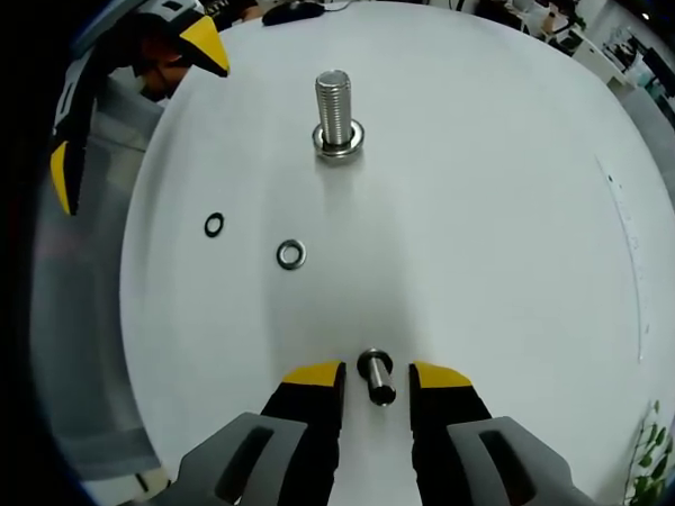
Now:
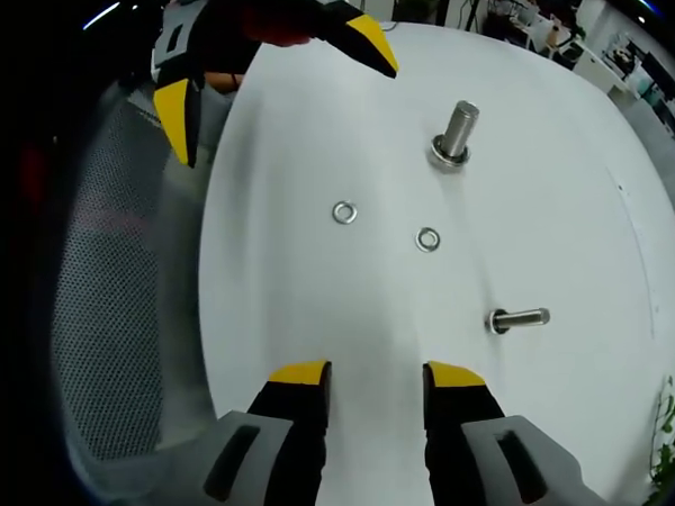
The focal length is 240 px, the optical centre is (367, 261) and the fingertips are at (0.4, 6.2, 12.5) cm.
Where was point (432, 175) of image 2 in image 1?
[316, 171]
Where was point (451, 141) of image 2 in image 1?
[328, 127]
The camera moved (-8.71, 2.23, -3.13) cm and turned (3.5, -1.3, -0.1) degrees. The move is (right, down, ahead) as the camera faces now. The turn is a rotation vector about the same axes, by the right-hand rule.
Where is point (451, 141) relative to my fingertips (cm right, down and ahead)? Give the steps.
Match in image 1: (328, 127)
Lens distortion: too large to triangulate
Depth by eye ≈ 16.6 cm
Right of the camera ≈ 6.7 cm
Down from the camera ≈ -9.6 cm
Offset = (right, down, depth) − fingertips = (6.7, -9.6, 16.6) − (0.4, 6.2, 12.5) = (6.3, -15.8, 4.1) cm
Between the fingers? no
